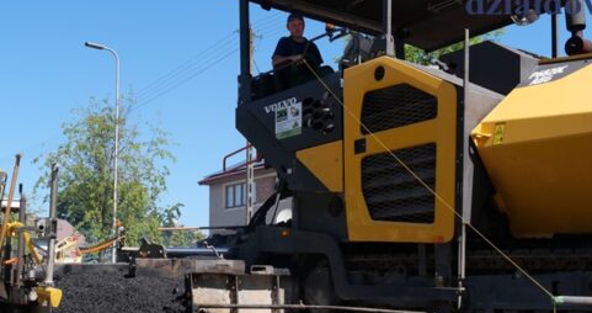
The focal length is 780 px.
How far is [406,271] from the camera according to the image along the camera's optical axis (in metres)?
6.66

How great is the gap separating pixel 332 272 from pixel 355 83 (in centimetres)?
172

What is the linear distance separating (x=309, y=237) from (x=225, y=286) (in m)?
0.91

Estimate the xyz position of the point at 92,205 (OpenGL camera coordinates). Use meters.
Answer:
(-7.37, -1.76, -27.77)

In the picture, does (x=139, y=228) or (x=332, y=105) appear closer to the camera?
(x=332, y=105)

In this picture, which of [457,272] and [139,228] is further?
[139,228]

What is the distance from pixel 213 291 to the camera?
714 centimetres

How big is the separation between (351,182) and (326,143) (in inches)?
19.2

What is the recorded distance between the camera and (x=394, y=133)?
6475mm

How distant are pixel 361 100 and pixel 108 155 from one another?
23000mm

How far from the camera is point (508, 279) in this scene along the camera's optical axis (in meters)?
5.98

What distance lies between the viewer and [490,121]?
231 inches

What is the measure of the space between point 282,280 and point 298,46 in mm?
2382

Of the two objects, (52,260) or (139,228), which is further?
(139,228)

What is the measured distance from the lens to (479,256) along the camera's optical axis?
6.24 m

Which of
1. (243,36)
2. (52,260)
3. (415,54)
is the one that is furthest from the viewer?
(415,54)

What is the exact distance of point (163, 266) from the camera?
7422 mm

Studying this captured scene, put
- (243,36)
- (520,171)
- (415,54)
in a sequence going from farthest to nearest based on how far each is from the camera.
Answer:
1. (415,54)
2. (243,36)
3. (520,171)

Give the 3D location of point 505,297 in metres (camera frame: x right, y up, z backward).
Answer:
(1.59, -1.07, -5.98)

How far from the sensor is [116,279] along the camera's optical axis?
722 centimetres

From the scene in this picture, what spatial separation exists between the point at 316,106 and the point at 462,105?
5.51 ft

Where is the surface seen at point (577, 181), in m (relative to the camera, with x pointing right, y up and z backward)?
(1.97, -0.18, -5.58)

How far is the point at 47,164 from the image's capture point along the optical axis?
30619mm
